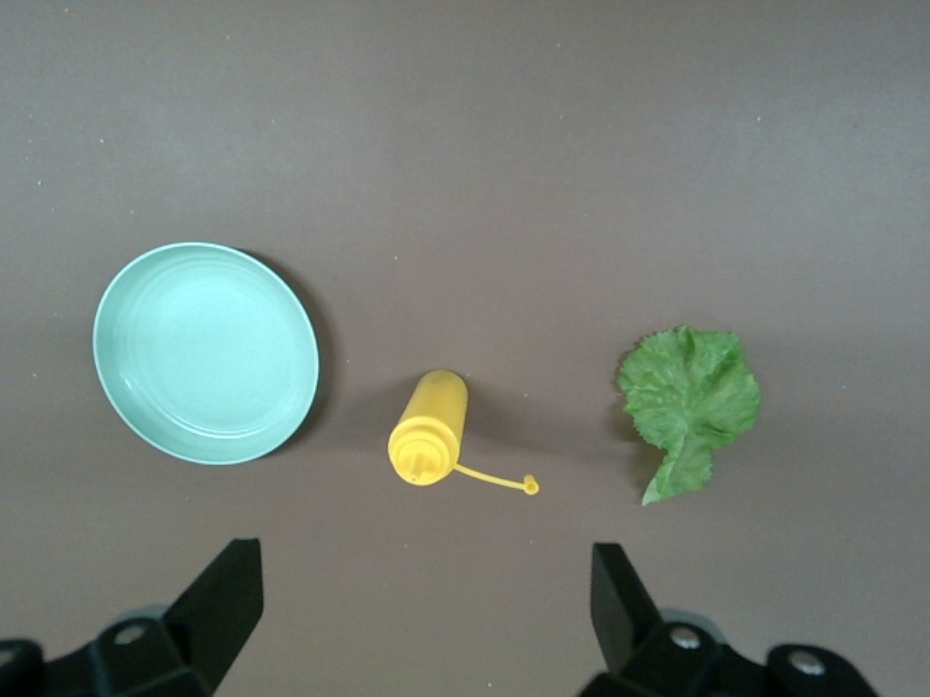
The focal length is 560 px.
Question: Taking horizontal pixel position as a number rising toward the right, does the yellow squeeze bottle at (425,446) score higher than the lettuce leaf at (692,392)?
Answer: no

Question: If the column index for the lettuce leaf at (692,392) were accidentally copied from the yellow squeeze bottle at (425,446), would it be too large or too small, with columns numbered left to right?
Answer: too small

